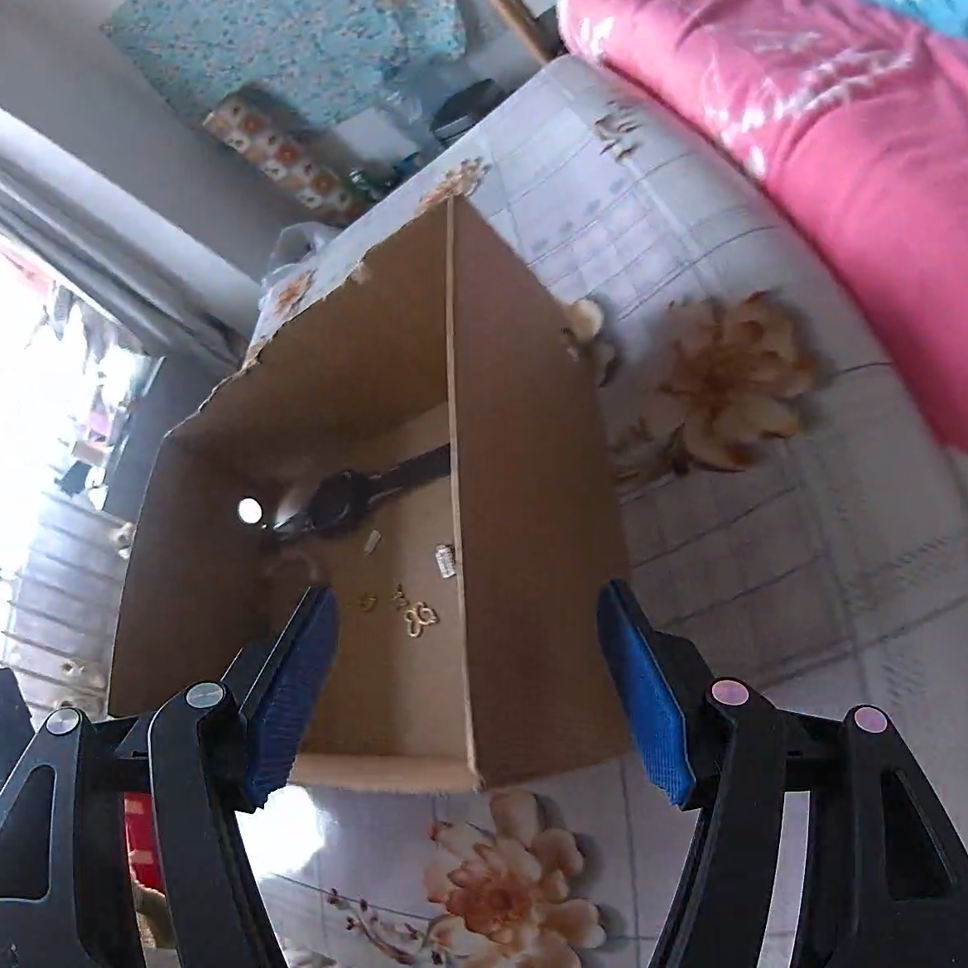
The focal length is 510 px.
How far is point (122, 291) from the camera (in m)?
1.478
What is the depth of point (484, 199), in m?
0.434
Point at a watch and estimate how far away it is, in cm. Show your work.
Pixel: (349, 497)
Edge pixels: (348, 469), (370, 514)
Span in pixels = √((370 − 348)² + (514 − 469)²) = 50 px
Actual span ≈ 3.4 cm
Distance from the camera = focal length × actual span / span in pixels = 510 × 3.4 / 50 = 34.7 cm
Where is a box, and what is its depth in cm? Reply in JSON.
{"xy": [532, 505], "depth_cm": 15.3}
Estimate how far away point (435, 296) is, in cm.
25.3
